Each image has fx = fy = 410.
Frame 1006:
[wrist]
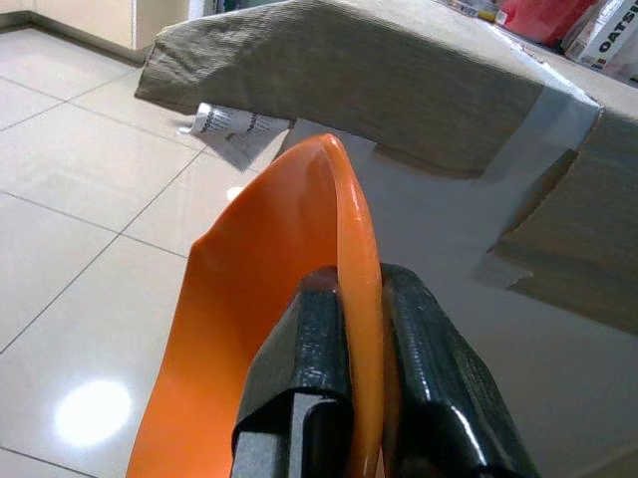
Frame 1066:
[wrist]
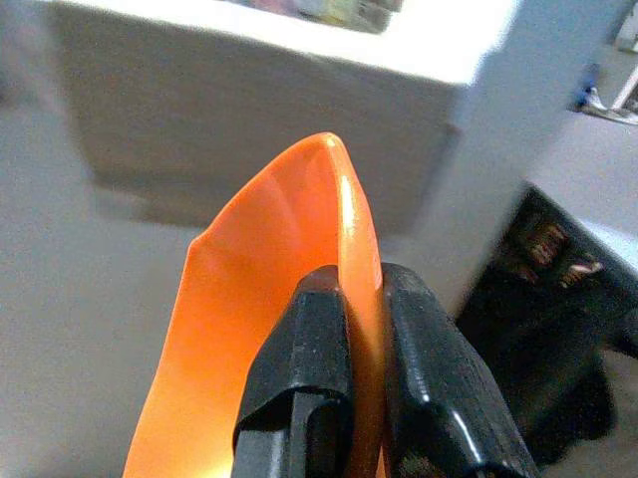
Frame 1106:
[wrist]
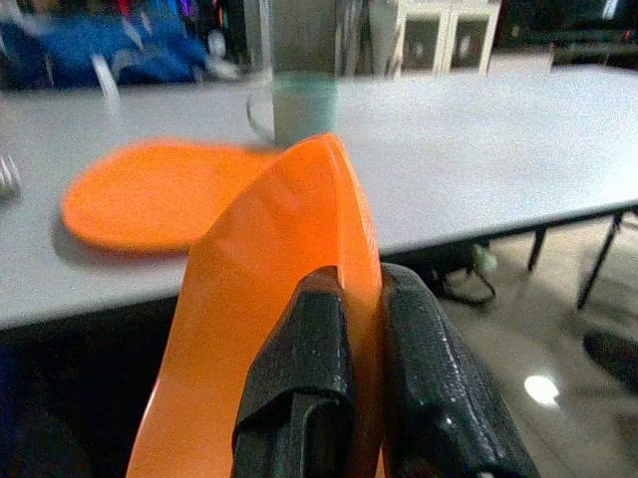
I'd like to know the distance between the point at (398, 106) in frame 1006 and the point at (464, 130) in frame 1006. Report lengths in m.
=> Around 0.057 m
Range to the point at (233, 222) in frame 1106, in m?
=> Around 0.187 m
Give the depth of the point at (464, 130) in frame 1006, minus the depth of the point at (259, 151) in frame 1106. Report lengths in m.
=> -0.171 m
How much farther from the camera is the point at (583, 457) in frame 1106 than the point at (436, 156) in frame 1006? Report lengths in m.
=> 0.582 m
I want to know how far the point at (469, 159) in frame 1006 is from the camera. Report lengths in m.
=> Around 0.337 m
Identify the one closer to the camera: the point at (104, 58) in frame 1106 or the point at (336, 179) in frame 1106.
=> The point at (336, 179) in frame 1106
